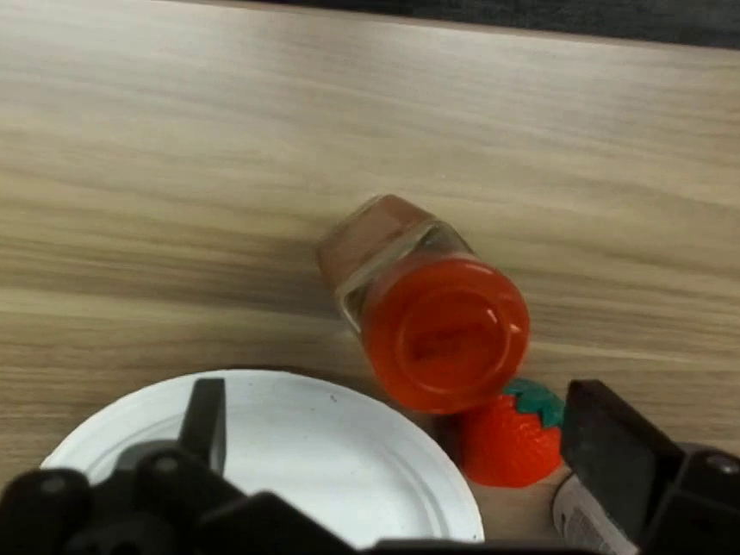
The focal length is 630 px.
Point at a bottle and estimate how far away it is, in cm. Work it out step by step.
Pixel: (433, 308)
Opposite edges: (360, 339), (491, 266)
Apparent size = √((491 − 360)² + (339 − 266)²) = 150 px
True size ≈ 4.0 cm
Distance from the camera = focal length × true size / apparent size = 630 × 4.0 / 150 = 16.8 cm
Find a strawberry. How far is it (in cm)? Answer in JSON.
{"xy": [510, 433], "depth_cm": 25.5}
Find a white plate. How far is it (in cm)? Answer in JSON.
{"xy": [326, 449], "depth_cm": 29.4}
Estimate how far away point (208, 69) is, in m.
0.247
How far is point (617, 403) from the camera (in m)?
0.140
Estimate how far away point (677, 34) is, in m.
1.221
